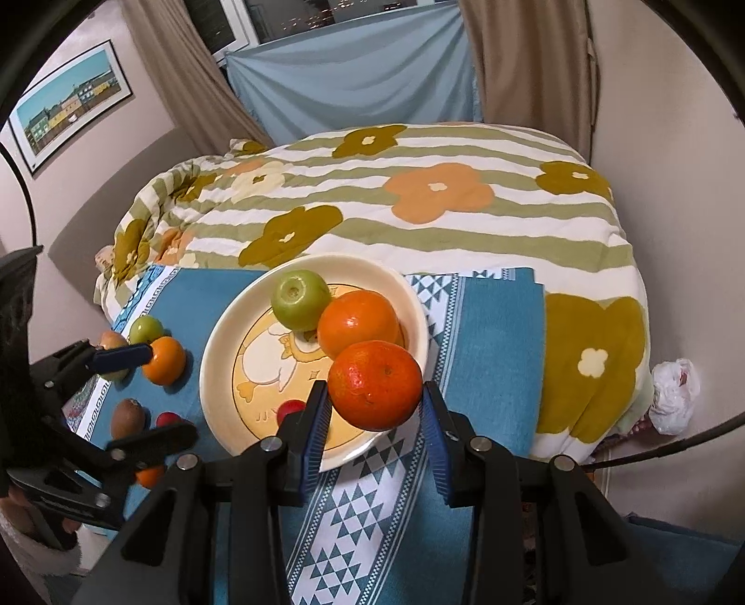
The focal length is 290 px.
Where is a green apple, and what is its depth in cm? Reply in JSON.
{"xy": [301, 300], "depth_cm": 22.1}
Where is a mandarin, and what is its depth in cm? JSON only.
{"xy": [375, 385], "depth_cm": 10.4}
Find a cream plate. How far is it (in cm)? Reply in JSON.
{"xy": [219, 354], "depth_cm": 23.9}
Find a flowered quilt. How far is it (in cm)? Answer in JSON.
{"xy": [419, 205], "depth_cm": 64.2}
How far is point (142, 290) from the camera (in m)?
0.415
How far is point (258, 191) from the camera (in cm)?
91.3
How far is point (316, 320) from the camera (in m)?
0.230
